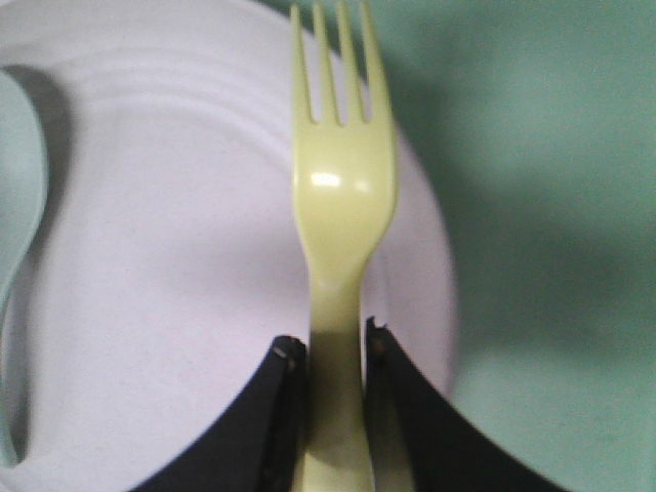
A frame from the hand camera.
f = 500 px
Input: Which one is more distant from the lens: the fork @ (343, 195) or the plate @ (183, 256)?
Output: plate
